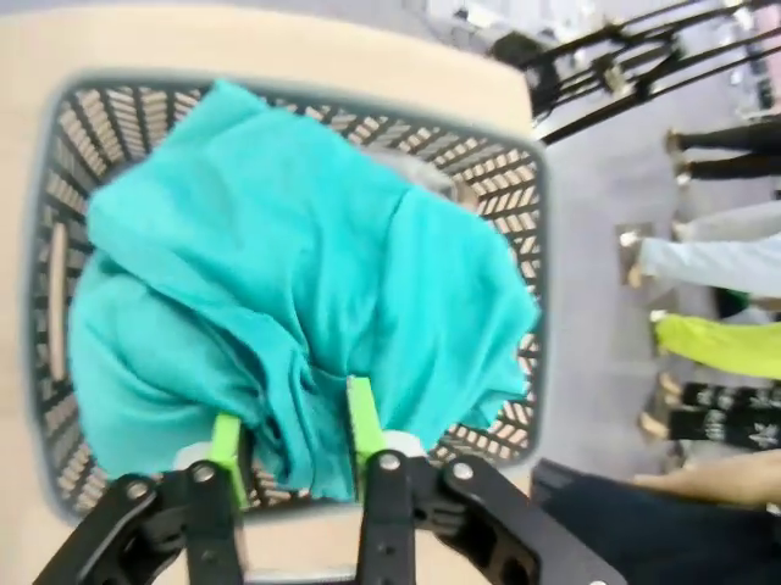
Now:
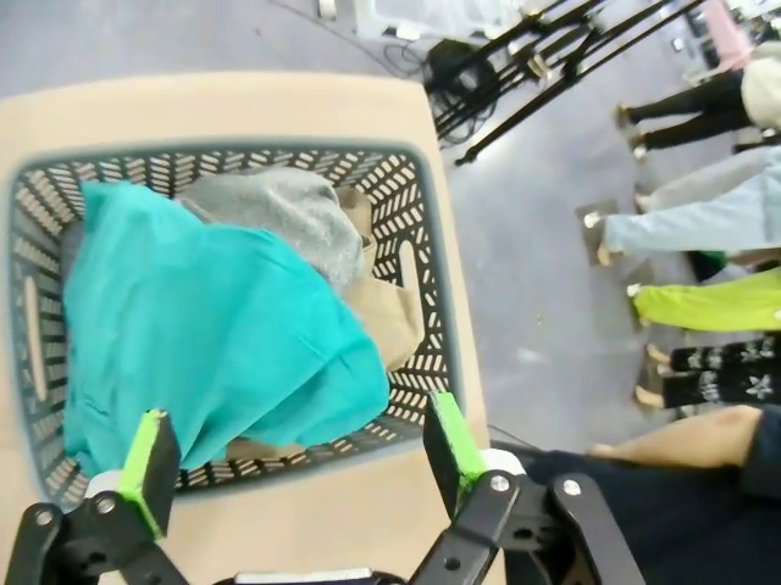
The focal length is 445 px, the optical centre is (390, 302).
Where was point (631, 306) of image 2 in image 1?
[651, 332]
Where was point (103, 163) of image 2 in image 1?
[178, 95]
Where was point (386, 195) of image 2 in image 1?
[489, 192]
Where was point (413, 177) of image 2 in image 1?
[530, 178]
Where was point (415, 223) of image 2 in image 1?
[524, 230]
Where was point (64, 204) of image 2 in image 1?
[115, 139]
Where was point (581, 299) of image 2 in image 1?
[605, 316]
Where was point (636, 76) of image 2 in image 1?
[690, 102]
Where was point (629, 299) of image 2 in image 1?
[650, 324]
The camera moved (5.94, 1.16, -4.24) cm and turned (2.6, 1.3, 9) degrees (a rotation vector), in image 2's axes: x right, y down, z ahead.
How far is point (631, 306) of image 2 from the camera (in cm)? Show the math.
Match in image 1: (651, 332)
Lens distortion: too large to triangulate
Estimated depth ≈ 205.0 cm
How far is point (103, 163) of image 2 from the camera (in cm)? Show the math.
Match in image 1: (178, 95)
Lens distortion: too large to triangulate
Estimated depth ≈ 23.7 cm
